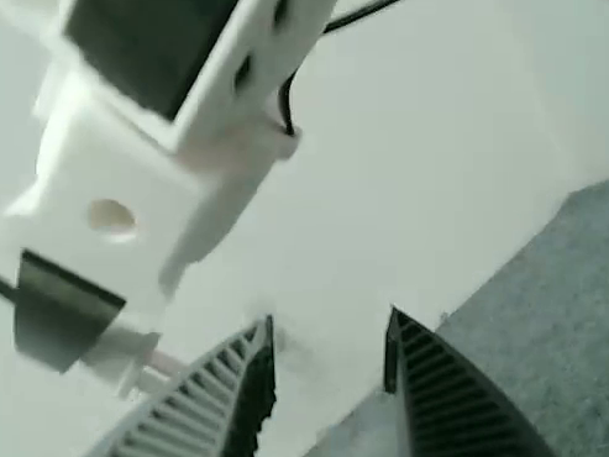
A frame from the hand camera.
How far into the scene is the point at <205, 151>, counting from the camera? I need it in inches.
About 4.6 in.
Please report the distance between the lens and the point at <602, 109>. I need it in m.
About 0.663 m.
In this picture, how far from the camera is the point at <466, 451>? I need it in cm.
About 8.4 cm.
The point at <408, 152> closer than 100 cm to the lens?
Yes.
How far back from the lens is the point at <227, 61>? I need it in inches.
About 3.9 in.
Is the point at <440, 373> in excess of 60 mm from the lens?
Yes.
